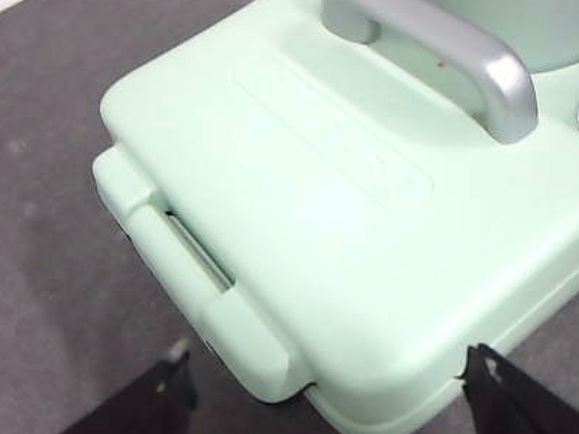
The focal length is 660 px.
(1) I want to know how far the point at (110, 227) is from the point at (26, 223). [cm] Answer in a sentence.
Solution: The direct distance between the point at (110, 227) and the point at (26, 223) works out to 6.4 cm.
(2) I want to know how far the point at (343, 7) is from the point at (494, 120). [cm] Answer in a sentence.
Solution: The direct distance between the point at (343, 7) and the point at (494, 120) works out to 11.0 cm.
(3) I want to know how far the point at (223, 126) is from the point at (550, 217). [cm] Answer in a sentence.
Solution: The direct distance between the point at (223, 126) and the point at (550, 217) works out to 17.3 cm.
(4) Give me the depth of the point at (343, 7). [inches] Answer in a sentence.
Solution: The distance between the lens and the point at (343, 7) is 13.9 in.
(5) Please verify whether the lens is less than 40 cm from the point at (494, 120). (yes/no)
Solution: yes
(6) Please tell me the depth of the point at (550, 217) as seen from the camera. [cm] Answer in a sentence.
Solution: The point at (550, 217) sits 27.4 cm from the camera.
